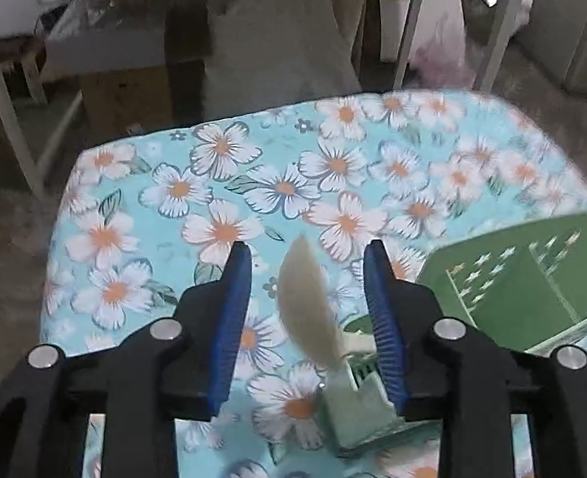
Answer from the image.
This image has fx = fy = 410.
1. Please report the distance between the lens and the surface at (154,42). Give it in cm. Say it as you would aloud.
Eighty-one centimetres.
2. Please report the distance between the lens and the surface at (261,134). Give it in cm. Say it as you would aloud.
Forty-one centimetres.
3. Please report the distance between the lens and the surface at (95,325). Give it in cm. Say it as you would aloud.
Twenty-eight centimetres.
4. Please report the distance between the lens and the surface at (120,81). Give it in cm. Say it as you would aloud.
Eighty-seven centimetres.
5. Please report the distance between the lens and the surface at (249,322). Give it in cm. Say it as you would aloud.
Thirty centimetres.
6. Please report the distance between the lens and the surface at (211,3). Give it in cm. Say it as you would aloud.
Ninety-five centimetres.
